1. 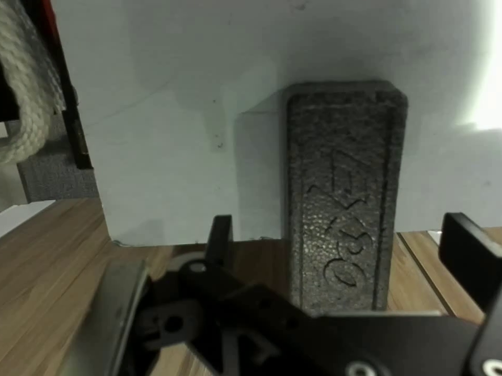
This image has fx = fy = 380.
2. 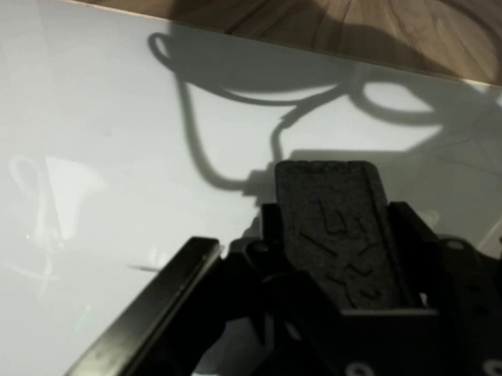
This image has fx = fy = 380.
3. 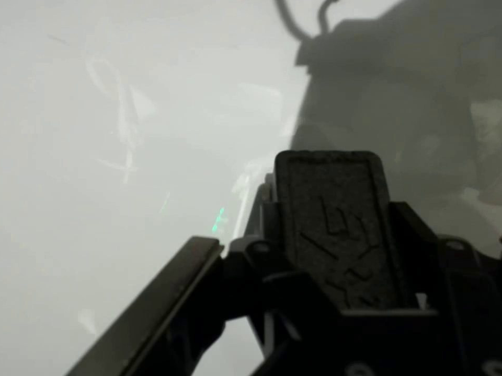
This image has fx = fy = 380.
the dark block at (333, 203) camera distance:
160 millimetres
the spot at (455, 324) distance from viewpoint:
81 millimetres
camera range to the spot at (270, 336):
105 millimetres
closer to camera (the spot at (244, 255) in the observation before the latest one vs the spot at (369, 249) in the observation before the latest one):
the spot at (244, 255) in the observation before the latest one
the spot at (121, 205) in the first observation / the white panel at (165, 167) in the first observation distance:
34 millimetres
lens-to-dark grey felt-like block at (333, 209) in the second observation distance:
162 millimetres
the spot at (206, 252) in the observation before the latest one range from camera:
117 millimetres
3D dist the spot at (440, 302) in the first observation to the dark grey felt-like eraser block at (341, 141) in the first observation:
511 millimetres
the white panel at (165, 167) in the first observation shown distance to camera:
201 millimetres
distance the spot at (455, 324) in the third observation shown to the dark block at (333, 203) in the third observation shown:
82 millimetres
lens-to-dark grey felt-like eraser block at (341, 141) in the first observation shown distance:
153 millimetres
